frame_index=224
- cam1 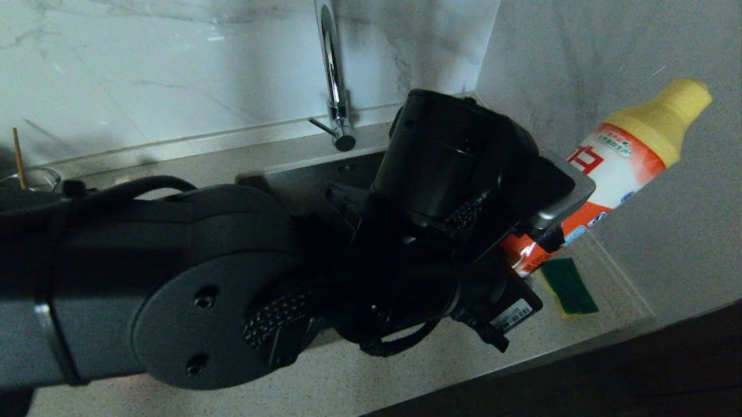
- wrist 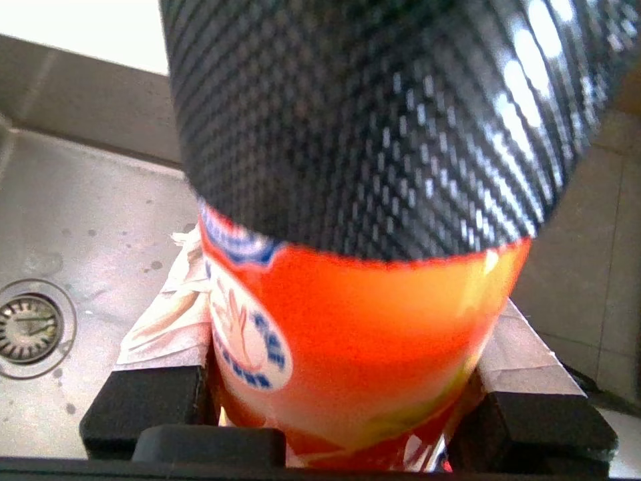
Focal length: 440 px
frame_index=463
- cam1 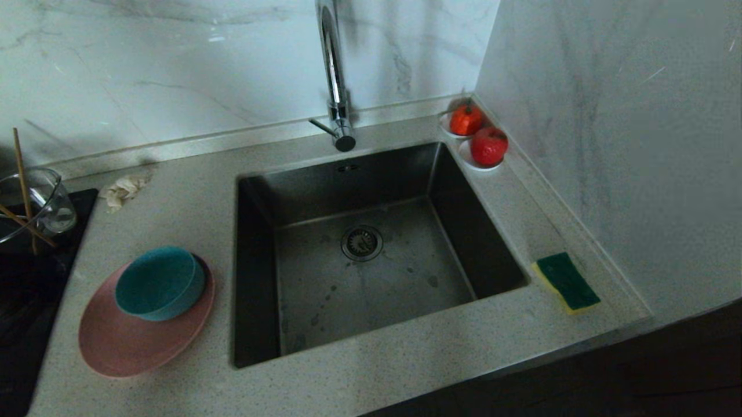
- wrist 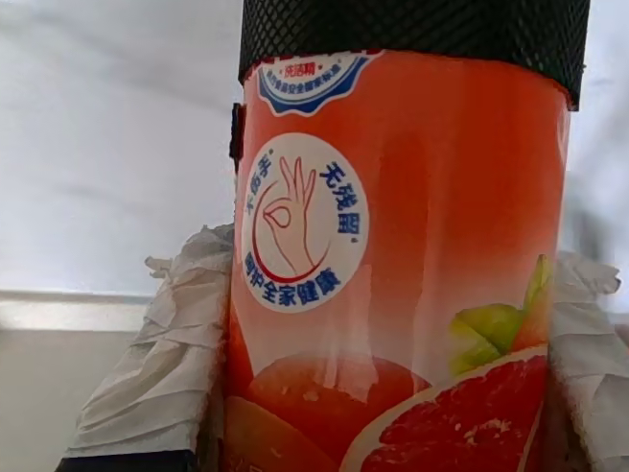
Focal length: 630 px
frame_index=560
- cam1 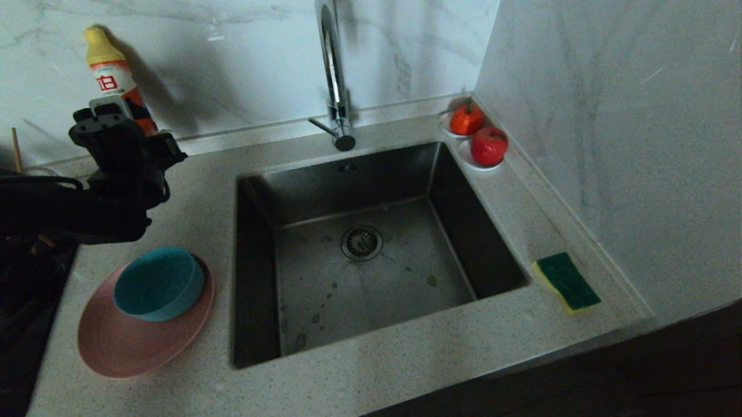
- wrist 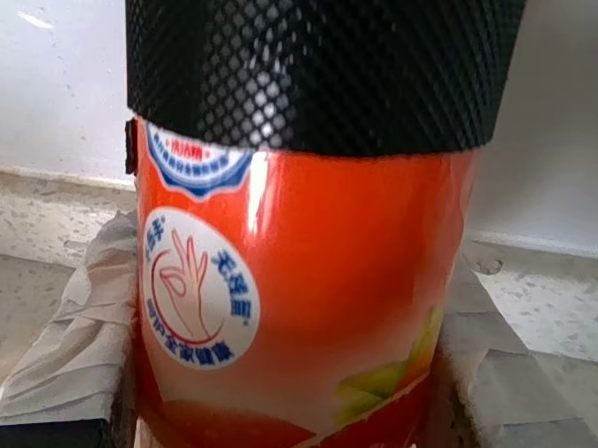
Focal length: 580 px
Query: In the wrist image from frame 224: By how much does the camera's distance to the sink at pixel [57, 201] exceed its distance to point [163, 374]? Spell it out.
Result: Four hundred forty-one millimetres
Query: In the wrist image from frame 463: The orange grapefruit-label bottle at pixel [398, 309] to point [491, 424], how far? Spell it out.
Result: Twenty-three millimetres
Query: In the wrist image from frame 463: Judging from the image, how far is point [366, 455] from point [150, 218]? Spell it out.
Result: Five hundred thirty-two millimetres
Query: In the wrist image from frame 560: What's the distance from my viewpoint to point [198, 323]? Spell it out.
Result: Eighty-seven millimetres
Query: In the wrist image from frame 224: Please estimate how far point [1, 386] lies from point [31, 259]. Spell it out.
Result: One hundred fifty-one millimetres
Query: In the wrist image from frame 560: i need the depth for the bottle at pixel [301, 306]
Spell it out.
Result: Eighty-two millimetres
